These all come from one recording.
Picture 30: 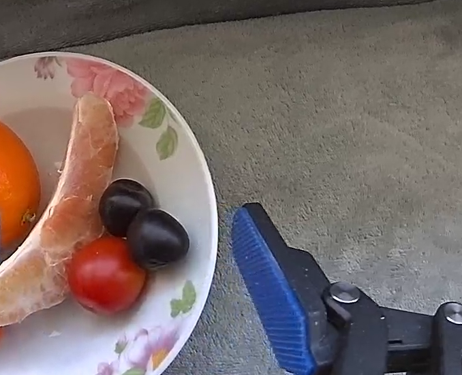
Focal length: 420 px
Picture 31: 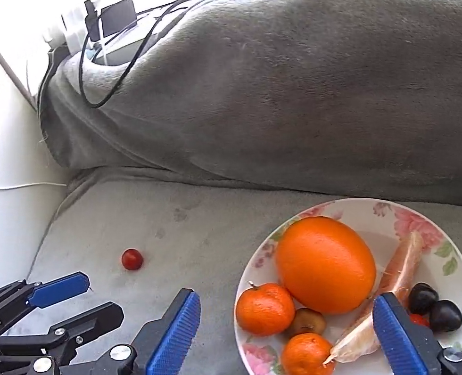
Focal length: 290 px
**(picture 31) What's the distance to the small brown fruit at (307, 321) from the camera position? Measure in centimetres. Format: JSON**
{"result_cm": 18.3}

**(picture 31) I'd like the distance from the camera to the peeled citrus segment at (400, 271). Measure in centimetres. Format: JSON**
{"result_cm": 16.6}

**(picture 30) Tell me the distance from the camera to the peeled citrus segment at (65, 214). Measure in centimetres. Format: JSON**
{"result_cm": 16.2}

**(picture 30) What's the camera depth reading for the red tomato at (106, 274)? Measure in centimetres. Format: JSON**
{"result_cm": 15.6}

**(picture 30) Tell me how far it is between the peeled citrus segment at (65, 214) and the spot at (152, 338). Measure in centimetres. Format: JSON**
{"result_cm": 6.2}

